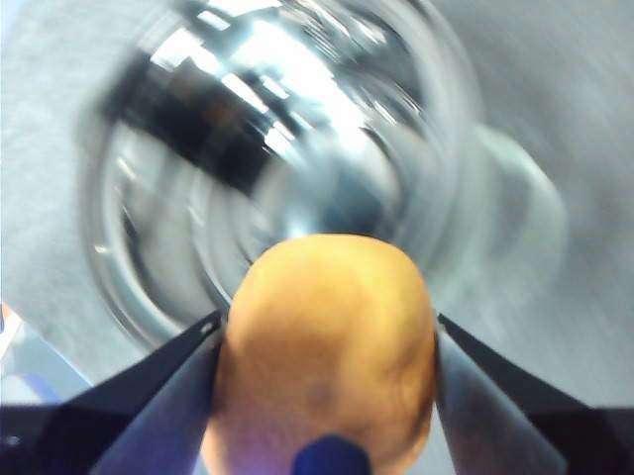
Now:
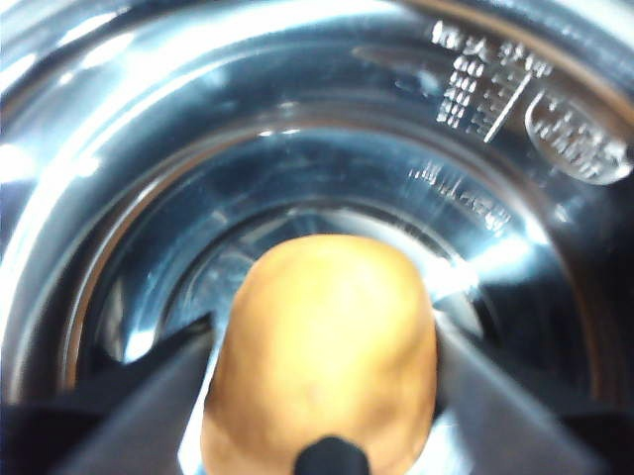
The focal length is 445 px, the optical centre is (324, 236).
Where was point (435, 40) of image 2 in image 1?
[302, 25]
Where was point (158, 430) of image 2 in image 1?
on the gripper
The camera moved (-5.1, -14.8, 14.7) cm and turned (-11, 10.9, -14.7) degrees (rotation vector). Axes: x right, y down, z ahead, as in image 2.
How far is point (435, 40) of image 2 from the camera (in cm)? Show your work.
In image 1: (302, 25)
Lens distortion: small
With the camera's turn undone = (302, 25) rotated by (11, -10.9, 14.7) degrees = (283, -106)
Disparity in x = 283 - 435 = -152 px
Pixels from centre = 283 - 324 = -41 px
Depth = (focal length * move right - pixels from centre * move ahead) / disparity = (445 * (-5.1) - (-41) * 14.7) / (-152) = (-2269.5 - (-602.7)) / (-152) = -1666.8 / (-152) = 11.0 cm
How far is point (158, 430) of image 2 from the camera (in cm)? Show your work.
In image 1: it moves with the camera, so can't triangulate
Depth: about 9.7 cm
